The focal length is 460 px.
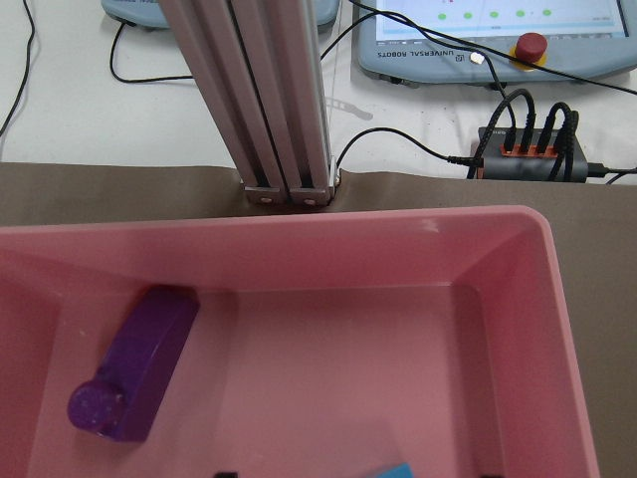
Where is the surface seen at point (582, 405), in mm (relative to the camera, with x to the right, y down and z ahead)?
(110, 71, 193)

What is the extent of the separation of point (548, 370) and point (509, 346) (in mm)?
51

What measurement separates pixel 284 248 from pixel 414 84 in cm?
33.5

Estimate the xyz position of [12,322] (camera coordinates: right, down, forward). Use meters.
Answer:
(-0.197, 0.054, 0.293)

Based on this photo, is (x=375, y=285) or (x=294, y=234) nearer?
(x=294, y=234)

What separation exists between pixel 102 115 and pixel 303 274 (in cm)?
38.5

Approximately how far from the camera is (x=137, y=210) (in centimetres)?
36.6

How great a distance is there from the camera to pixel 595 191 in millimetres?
338

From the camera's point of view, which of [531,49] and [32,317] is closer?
[32,317]

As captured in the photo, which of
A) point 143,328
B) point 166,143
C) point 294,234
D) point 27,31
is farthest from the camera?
point 27,31

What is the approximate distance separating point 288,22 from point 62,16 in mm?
578

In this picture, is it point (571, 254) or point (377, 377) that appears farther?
point (571, 254)

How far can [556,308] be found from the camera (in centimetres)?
20.9

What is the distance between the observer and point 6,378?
285 mm

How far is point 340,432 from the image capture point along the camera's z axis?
0.946 ft

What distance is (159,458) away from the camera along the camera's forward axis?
0.961 feet

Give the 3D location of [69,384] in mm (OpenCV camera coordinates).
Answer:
(-172, 101, 315)

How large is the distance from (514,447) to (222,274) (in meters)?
0.204

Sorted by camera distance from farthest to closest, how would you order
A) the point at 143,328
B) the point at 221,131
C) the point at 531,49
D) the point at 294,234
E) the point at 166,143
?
the point at 166,143
the point at 531,49
the point at 143,328
the point at 221,131
the point at 294,234

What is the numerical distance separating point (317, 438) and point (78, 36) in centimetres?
58.9

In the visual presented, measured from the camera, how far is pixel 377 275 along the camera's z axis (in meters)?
0.304

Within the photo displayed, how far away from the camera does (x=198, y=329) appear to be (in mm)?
323

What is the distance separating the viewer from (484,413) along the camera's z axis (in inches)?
11.23
